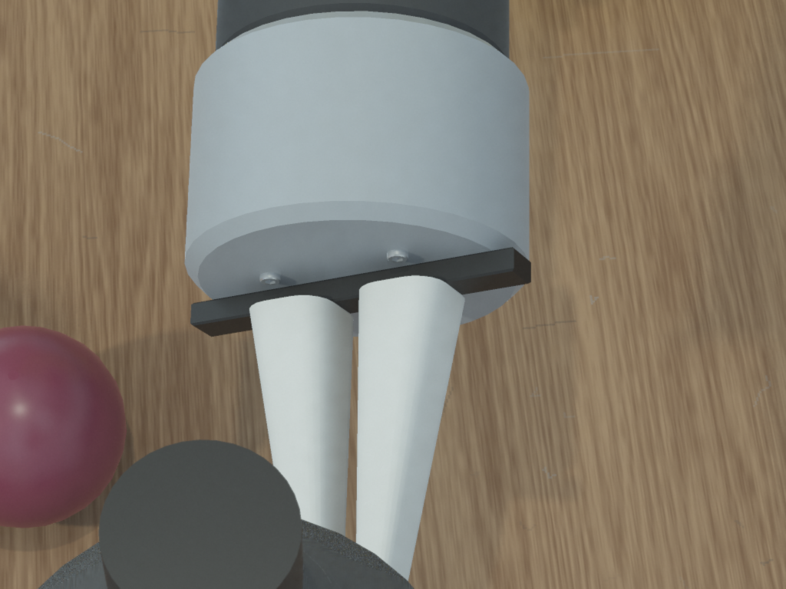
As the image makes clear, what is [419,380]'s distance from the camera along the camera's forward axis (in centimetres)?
57.0

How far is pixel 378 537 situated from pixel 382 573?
0.122 meters

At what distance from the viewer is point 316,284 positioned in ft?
1.949

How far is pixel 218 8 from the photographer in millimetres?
614

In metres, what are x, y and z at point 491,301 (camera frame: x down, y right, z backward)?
(0.002, 0.024, -0.606)

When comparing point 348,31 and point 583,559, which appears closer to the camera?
point 348,31

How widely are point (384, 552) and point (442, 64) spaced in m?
0.113

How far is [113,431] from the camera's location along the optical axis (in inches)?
27.09

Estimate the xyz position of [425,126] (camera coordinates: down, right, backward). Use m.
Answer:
(-0.038, 0.007, -0.568)

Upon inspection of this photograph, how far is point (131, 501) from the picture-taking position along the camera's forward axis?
1.214 ft

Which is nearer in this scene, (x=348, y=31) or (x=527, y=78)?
(x=348, y=31)

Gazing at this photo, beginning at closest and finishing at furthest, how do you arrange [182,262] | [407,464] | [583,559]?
[407,464], [583,559], [182,262]

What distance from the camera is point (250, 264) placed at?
1.922 ft

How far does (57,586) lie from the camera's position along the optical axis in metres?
0.429

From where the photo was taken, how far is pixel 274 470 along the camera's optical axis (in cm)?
37.3

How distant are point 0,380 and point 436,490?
13.3 centimetres

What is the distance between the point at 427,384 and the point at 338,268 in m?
0.037

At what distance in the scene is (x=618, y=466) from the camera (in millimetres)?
728

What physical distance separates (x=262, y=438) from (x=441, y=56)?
19.0cm

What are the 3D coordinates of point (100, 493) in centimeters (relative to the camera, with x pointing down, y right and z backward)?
(5.6, -8.2, -69.8)

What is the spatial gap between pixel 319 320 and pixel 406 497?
0.050 meters

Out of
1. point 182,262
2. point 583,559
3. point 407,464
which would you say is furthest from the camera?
point 182,262
